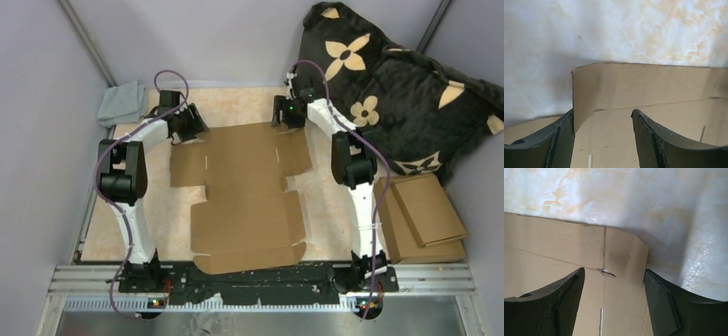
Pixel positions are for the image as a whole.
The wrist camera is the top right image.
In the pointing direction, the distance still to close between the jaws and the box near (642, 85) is 2.5 inches.
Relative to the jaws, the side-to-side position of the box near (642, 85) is 2.0 inches right.
